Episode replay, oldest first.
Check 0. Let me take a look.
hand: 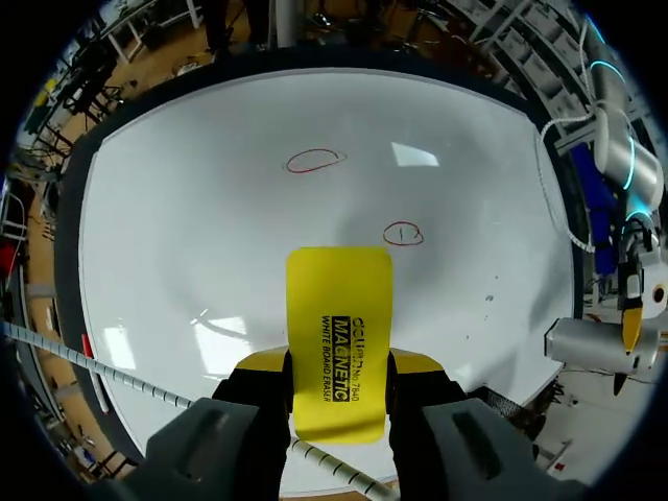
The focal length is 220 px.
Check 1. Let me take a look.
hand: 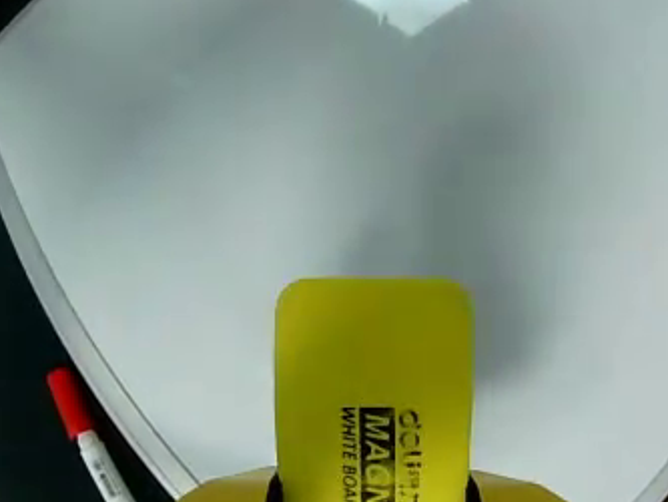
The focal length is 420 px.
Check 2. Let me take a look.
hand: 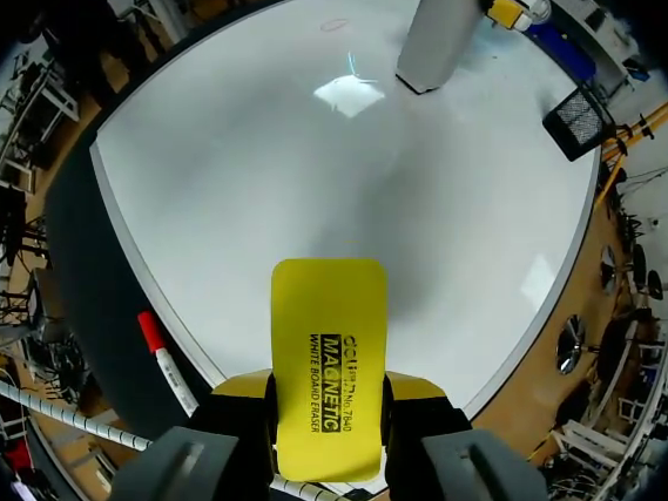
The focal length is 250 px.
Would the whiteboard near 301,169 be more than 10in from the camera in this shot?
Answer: No
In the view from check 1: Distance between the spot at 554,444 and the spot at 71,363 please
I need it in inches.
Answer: Approximately 9.9in
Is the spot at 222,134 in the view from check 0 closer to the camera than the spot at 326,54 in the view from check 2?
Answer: Yes
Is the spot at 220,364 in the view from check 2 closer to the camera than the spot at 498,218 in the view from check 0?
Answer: Yes
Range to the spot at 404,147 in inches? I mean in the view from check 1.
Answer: Approximately 7.7in
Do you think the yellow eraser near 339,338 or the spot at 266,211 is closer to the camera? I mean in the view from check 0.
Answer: The yellow eraser near 339,338
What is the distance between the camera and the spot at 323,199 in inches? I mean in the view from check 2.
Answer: Approximately 7.6in
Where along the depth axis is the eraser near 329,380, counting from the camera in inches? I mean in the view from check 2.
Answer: Approximately 3.4in
